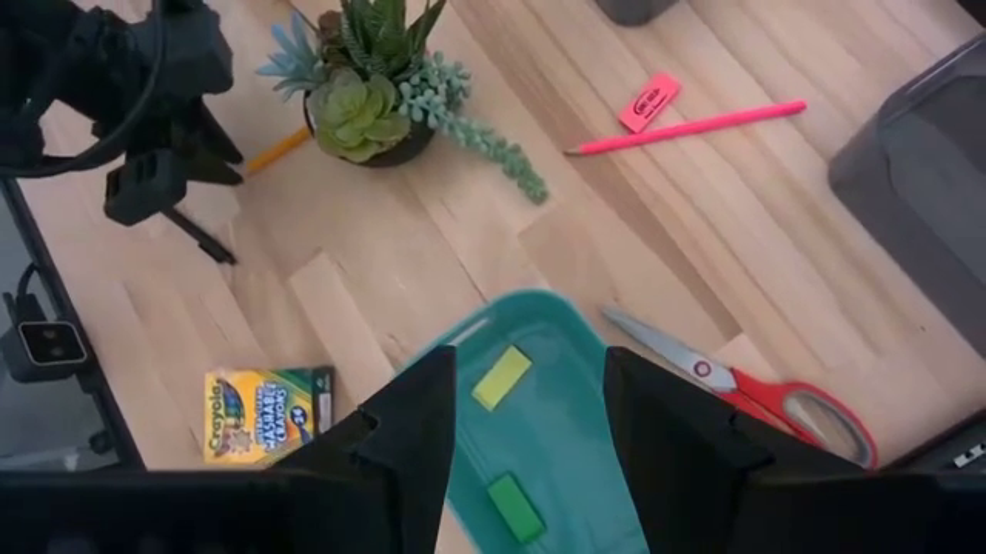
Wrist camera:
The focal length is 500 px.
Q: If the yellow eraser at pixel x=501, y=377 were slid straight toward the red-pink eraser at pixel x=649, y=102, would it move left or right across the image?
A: Right.
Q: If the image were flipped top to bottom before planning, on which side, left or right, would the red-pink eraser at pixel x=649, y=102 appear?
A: Right.
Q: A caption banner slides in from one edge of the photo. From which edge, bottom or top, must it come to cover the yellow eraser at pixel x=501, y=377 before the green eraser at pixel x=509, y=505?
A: Top.
